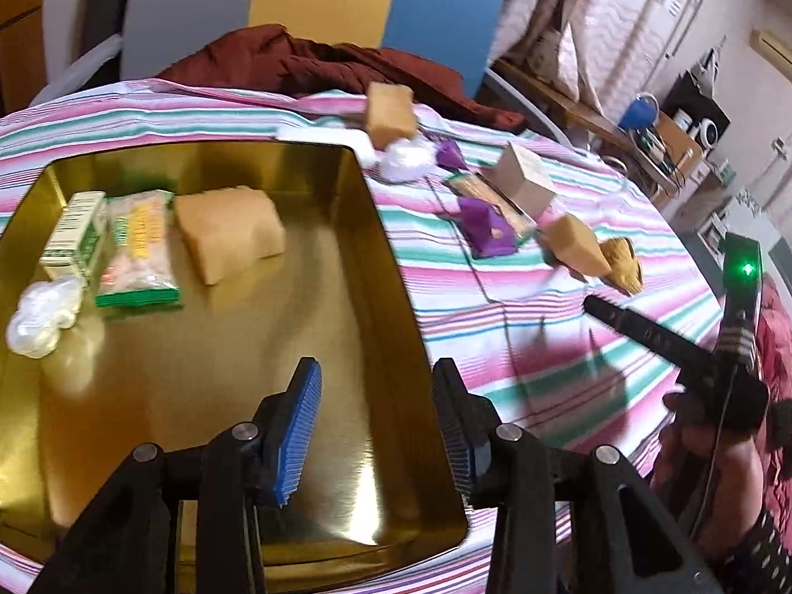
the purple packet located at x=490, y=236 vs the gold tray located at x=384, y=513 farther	purple packet
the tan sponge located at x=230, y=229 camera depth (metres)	0.202
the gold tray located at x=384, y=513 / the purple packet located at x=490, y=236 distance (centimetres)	23.3
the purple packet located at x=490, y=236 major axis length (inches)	2.3
